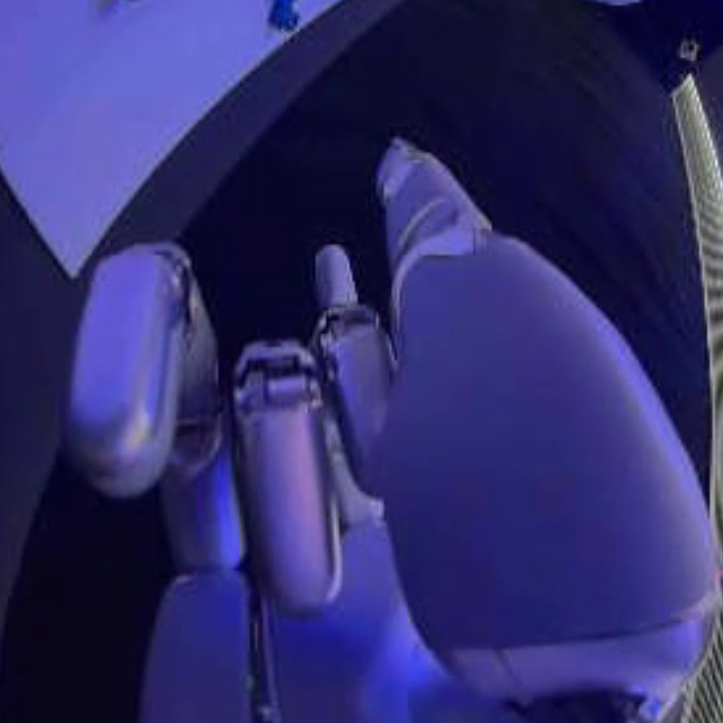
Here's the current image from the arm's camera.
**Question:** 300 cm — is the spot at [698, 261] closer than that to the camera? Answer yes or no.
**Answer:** yes

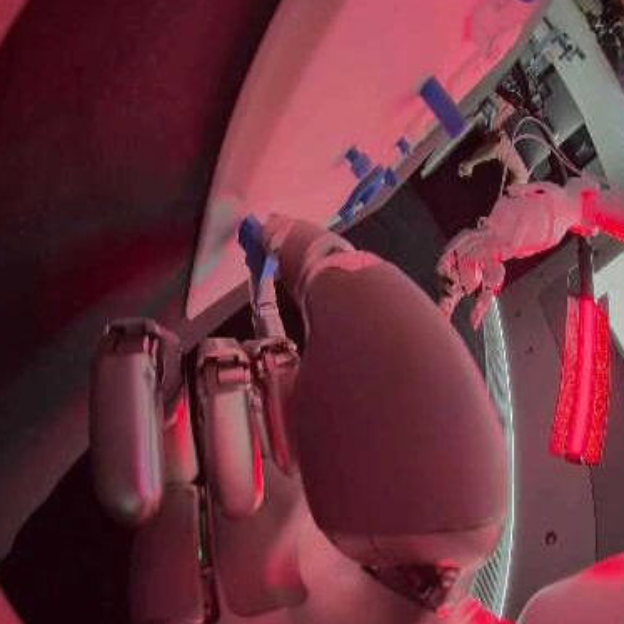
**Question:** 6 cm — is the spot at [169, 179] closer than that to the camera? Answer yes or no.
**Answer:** no

